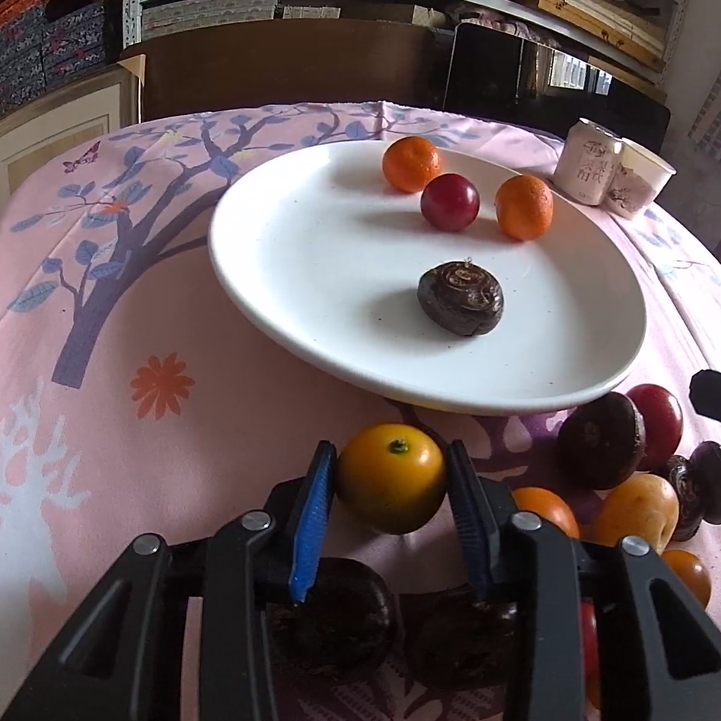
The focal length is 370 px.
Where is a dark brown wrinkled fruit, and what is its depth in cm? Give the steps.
Pixel: (461, 299)
Edges: (422, 275), (499, 319)
Span in pixels = √((499 - 422)² + (319 - 275)²) = 89 px
True span ≈ 4.2 cm
Depth = focal length × true span / span in pixels = 370 × 4.2 / 89 = 17.5 cm
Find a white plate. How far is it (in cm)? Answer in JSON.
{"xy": [305, 254], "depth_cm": 19.8}
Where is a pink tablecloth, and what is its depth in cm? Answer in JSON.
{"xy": [94, 386], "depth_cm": 13.4}
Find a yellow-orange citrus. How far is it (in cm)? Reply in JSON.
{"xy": [392, 477], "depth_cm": 10.1}
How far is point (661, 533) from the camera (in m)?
0.101
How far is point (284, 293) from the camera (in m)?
0.173
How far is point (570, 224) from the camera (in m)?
0.243
